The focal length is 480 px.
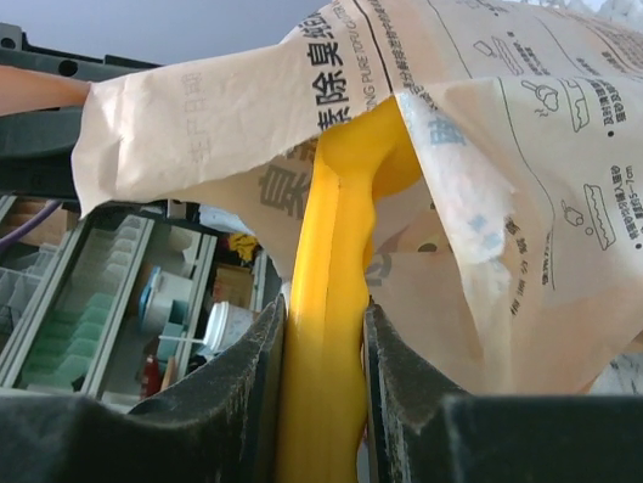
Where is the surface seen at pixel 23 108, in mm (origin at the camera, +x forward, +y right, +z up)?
(208, -126, 56)

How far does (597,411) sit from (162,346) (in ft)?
7.511

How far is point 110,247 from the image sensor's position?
251.9cm

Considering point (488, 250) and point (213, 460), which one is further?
point (488, 250)

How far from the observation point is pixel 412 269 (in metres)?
0.234

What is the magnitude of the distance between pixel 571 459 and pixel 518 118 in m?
0.159

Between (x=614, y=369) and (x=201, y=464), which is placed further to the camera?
(x=614, y=369)

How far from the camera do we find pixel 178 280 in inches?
95.13

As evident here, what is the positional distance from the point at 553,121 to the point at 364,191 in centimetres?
7.8

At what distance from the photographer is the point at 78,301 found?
2.248 meters

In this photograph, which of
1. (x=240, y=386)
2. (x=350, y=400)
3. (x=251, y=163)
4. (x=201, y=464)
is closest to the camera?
(x=201, y=464)

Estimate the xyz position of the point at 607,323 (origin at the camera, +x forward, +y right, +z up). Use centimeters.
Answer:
(16.6, 10.3, -2.9)

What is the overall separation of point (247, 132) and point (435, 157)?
0.215 ft

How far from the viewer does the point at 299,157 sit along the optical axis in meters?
0.201

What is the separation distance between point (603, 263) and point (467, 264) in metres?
0.062

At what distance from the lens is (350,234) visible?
142 millimetres

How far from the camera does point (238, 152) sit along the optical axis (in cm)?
16.8

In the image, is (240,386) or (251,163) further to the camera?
(251,163)

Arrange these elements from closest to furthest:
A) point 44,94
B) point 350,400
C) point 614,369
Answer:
point 350,400 < point 44,94 < point 614,369

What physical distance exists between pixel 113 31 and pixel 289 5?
228mm

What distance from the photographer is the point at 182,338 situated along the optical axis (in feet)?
7.119

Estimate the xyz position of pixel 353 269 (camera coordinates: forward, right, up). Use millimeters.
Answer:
(134, 9, -8)

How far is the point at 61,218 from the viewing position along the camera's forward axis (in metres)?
2.274
